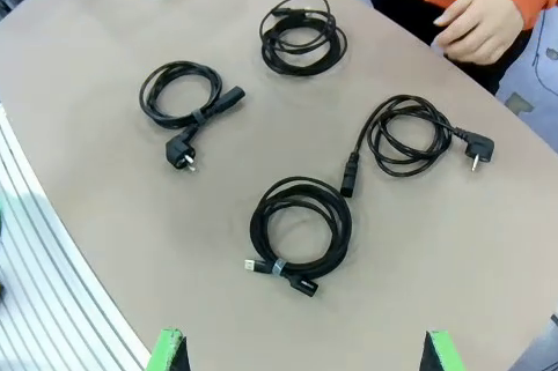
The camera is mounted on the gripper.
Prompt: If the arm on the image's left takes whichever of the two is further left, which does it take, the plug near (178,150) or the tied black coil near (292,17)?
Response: the plug

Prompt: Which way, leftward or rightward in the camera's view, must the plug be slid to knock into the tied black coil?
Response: rightward

